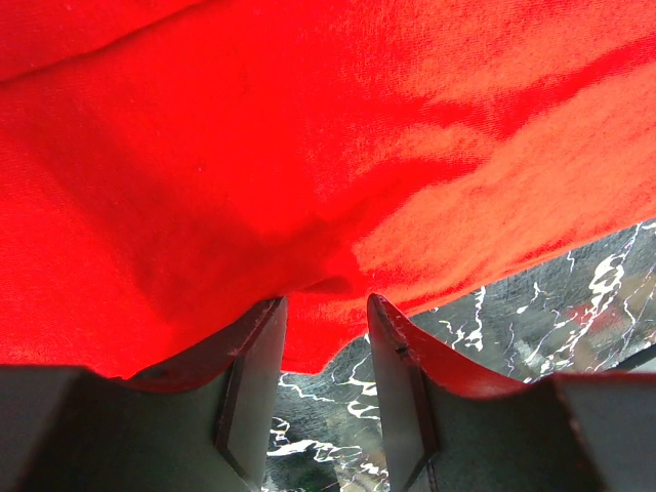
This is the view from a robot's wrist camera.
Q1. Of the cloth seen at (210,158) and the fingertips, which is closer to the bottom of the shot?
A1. the fingertips

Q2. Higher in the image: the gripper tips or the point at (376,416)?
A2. the gripper tips

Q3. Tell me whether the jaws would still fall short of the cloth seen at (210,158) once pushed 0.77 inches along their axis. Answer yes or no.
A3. no

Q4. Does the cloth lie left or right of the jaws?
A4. left

